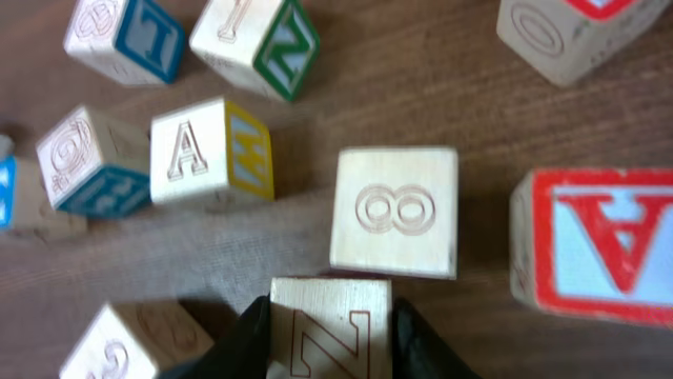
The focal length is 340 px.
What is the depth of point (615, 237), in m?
0.067
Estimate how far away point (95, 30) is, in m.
0.139
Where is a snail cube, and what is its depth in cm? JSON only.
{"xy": [95, 148], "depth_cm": 12.4}
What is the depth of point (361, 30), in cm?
13.5
